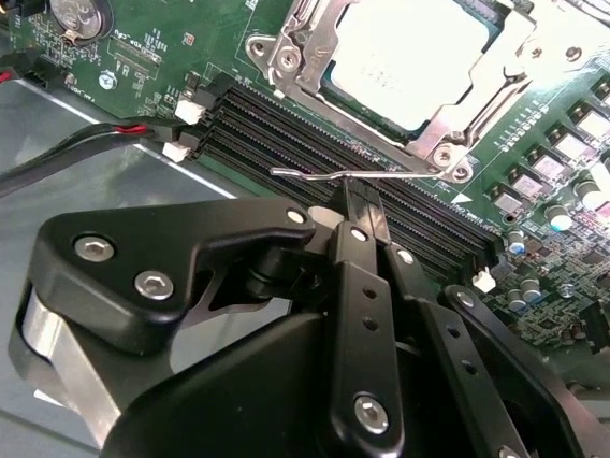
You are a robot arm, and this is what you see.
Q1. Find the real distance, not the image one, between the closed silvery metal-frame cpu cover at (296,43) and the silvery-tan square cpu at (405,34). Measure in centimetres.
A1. As the crow flies, the closed silvery metal-frame cpu cover at (296,43) to the silvery-tan square cpu at (405,34) is 4 cm.

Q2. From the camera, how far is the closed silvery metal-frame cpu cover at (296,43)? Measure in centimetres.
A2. Judging by eye, the closed silvery metal-frame cpu cover at (296,43) is 15 cm from the camera.

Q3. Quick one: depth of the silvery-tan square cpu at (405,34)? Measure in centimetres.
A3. From where the picture was taken, the silvery-tan square cpu at (405,34) is about 14 cm away.

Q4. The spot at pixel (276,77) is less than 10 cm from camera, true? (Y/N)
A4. N

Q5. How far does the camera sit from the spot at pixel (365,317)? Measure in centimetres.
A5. The spot at pixel (365,317) appears at a camera distance of 9 cm.

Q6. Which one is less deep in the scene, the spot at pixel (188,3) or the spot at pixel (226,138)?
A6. Looking at the spot at pixel (188,3) and the spot at pixel (226,138), the camera sits closer to the spot at pixel (188,3).

